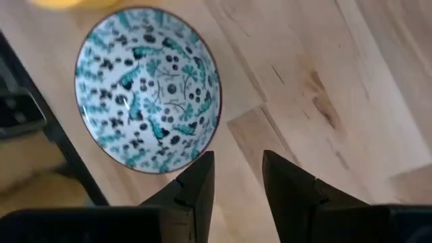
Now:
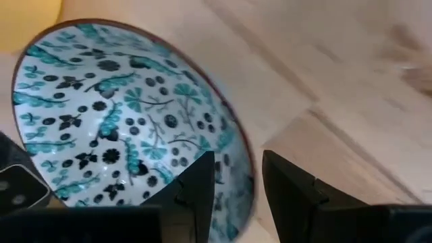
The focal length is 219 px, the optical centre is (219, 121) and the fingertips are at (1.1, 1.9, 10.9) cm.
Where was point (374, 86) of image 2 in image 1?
[299, 102]
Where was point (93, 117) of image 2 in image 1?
[121, 68]
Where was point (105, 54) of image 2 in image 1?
[152, 31]
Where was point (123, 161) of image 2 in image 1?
[128, 107]
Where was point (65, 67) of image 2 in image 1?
[127, 30]
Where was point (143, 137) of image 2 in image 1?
[148, 94]
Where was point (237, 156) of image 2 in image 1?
[209, 120]
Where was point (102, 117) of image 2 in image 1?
[127, 71]
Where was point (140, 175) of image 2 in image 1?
[136, 120]
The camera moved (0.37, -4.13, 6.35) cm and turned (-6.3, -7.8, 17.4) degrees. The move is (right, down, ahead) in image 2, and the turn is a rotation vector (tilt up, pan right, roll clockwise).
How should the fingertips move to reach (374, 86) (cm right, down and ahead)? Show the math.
In image 1: (299, 102)
Lens distortion: small
Corrected for the turn = (299, 102) rotated by (6.3, 7.8, -17.4) degrees = (322, 46)
Disparity in x = 322 - 374 = -52 px
Pixels from centre = 322 - 219 = 103 px
Depth = (focal length * move right - pixels from centre * move ahead) / disparity = (219 * 0.37 - 103 * 6.35) / (-52) = (81.03 - 654.05) / (-52) = -573.02 / (-52) = 11.0 cm
Right of the camera = (x - centre x) * depth / focal length = (374 - 219) * 11.0 / 219 = 7.8 cm
Down from the camera = (y - centre y) * depth / focal length = (86 - 121) * 11.0 / 219 = -1.8 cm
Offset = (right, down, depth) - fingertips = (7.8, -1.8, 11.0) - (1.1, 1.9, 10.9) = (6.7, -3.7, 0.1) cm
Is that point where the fingertips would close? no
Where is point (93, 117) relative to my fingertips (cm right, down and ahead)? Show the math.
In image 1: (121, 68)
Lens distortion: small
Corrected for the turn = (121, 68) rotated by (6.3, 7.8, -17.4) degrees = (138, 73)
Disparity in x = 138 - 93 = 45 px
Pixels from centre = 138 - 219 = -81 px
Depth = (focal length * move right - pixels from centre * move ahead) / disparity = (219 * 0.37 - (-81) * 6.35) / 45 = (81.03 - (-514.35)) / 45 = 595.38 / 45 = 13.2 cm
Right of the camera = (x - centre x) * depth / focal length = (93 - 219) * 13.2 / 219 = -7.6 cm
Down from the camera = (y - centre y) * depth / focal length = (117 - 121) * 13.2 / 219 = -0.2 cm
Offset = (right, down, depth) - fingertips = (-7.6, -0.2, 13.2) - (1.1, 1.9, 10.9) = (-8.7, -2.1, 2.3) cm
Is that point where the fingertips would close? no
